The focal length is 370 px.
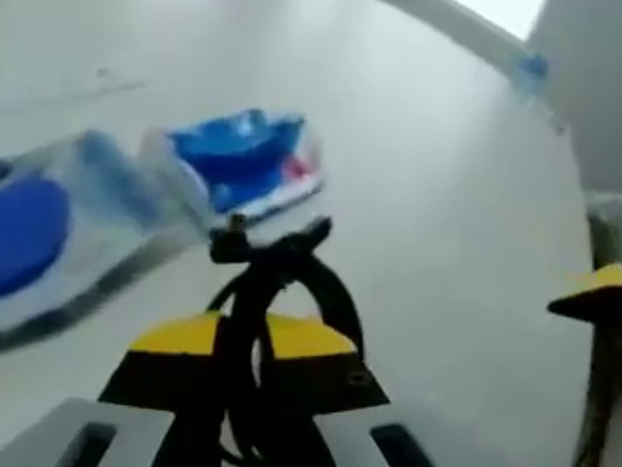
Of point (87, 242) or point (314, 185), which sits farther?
point (314, 185)

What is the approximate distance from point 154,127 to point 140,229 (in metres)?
0.139

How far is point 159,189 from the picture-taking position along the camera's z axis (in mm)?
208

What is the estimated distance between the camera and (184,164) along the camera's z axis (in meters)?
0.228

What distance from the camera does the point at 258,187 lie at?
0.292 meters

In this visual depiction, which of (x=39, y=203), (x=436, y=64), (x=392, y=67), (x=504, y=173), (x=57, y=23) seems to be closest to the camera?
(x=39, y=203)

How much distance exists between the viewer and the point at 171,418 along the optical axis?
67 mm

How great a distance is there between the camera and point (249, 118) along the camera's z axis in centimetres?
30.4

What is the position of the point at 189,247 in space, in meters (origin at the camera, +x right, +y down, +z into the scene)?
(-0.078, 0.011, 0.236)

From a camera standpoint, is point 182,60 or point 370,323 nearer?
point 370,323

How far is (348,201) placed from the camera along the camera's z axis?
1.104 feet

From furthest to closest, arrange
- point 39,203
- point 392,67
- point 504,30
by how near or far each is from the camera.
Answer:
point 504,30 > point 392,67 > point 39,203

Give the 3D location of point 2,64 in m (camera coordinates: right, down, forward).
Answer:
(-0.324, -0.167, 0.266)

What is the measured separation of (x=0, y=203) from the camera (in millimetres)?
171

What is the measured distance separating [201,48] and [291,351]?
47.4cm

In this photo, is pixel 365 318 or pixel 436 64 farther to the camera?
pixel 436 64

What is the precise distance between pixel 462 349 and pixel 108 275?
0.841 feet

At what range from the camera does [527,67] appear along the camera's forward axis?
1.113 meters

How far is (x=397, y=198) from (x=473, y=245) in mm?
99

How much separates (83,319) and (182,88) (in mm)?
279

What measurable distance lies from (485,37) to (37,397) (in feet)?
7.546

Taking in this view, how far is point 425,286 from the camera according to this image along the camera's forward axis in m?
0.302

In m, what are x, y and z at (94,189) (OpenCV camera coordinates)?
(-0.135, -0.024, 0.205)
